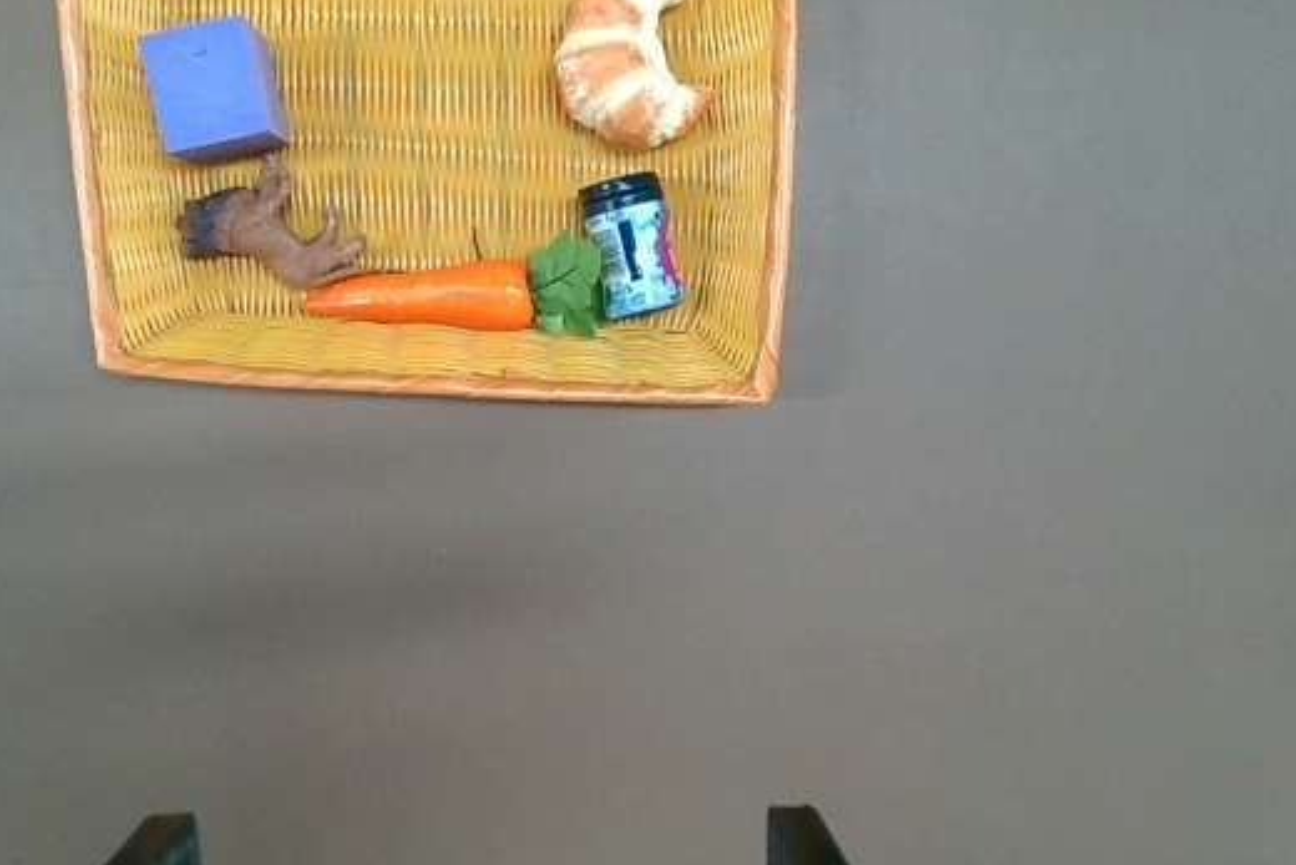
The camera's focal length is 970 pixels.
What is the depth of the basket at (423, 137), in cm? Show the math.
Actual size ≈ 39.5 cm
Edge pixels: (71, 137), (791, 137)
Size in pixels = 791 - 71 = 720 px
Depth = focal length * actual size / size in pixels = 970 * 39.5 / 720 = 53.2 cm
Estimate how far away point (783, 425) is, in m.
0.62
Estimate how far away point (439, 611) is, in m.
0.64
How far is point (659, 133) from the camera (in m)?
0.56
